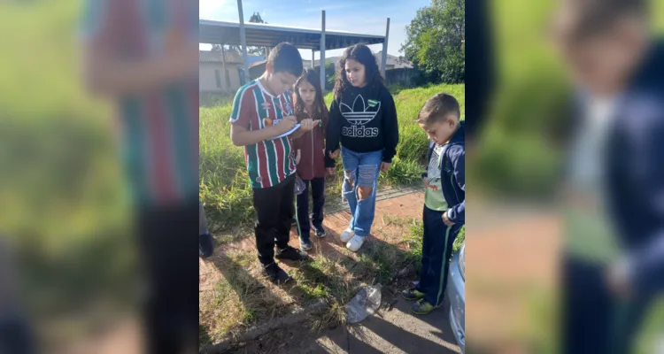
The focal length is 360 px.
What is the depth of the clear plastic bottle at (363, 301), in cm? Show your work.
Endpoints: (381, 286), (346, 320)
True size ≈ 36.9 cm
Size in the image = √((381 - 346)² + (320 - 286)²) = 49 px
Depth = focal length × true size / size in the image = 360 × 36.9 / 49 = 271.1 cm
